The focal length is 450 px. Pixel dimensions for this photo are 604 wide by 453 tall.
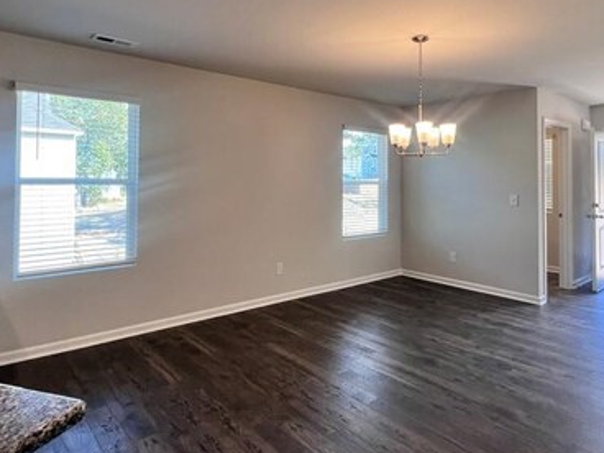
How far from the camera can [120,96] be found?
3.75 m

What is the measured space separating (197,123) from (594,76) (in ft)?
12.9

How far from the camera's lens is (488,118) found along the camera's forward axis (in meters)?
5.13

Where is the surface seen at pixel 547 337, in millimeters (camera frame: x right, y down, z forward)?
(2139, 941, 3915)

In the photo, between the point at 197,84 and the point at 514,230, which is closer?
the point at 197,84

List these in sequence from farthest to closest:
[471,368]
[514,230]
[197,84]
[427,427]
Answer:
[514,230] > [197,84] > [471,368] > [427,427]

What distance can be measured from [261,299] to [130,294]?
1391 millimetres

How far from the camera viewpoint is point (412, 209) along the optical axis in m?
6.12

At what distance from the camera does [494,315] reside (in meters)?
4.51

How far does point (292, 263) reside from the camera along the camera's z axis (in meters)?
5.17

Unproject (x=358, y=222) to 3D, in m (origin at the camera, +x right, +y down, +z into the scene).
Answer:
(0.75, -0.08, 5.85)

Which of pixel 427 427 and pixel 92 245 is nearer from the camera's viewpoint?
pixel 427 427

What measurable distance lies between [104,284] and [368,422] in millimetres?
2441

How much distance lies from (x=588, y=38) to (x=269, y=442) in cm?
340

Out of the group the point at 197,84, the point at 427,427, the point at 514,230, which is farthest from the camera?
the point at 514,230

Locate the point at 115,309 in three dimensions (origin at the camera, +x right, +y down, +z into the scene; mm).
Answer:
(-1565, 671, 3977)

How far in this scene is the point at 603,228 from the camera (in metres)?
5.54

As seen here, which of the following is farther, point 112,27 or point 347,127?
point 347,127

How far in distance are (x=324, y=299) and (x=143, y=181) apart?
2376mm

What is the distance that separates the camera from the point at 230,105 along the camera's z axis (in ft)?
14.5

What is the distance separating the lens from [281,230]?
5019mm

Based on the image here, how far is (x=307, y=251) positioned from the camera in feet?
17.4

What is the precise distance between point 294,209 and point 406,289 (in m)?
1.75
